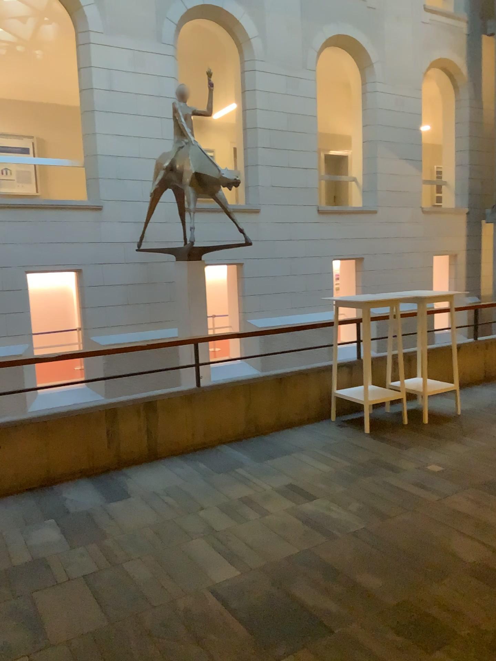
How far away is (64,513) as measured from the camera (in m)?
3.44

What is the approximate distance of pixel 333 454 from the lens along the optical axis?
435 centimetres

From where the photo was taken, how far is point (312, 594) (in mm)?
2531

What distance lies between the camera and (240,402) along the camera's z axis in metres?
4.88

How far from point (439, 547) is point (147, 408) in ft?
7.96

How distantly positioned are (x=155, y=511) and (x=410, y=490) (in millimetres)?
1654

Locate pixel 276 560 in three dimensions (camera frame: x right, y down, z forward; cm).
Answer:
(15, 122, 283)

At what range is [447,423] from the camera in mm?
4996

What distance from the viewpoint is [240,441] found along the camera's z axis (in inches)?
190

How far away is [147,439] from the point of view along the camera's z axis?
4.41 m

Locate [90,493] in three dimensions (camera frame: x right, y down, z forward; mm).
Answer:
(-1069, 1161, 3748)

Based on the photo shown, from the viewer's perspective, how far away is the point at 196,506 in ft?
11.4

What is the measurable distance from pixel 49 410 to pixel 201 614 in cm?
223

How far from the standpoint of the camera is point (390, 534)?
3037mm

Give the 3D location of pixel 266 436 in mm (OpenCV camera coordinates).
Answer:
(173, 1024, 4965)

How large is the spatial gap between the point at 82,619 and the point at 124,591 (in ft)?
0.81

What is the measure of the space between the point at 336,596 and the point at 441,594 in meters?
0.48
